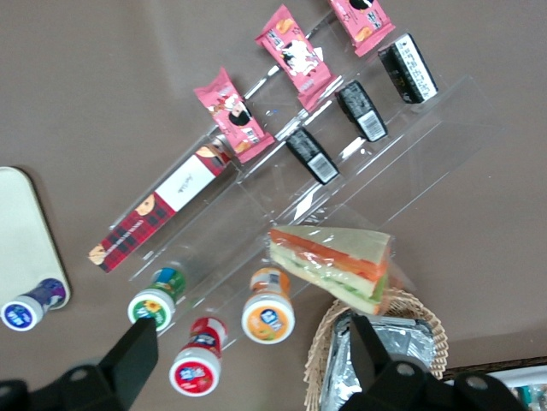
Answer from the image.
Horizontally, the small black packet at (302, 145) is offset from the gripper to the right.
The estimated depth of the small black packet at (302, 145) from the camera is 38.3 centimeters.
For the fingers to point right at the small black packet at (302, 145), the wrist-cam view says move up.
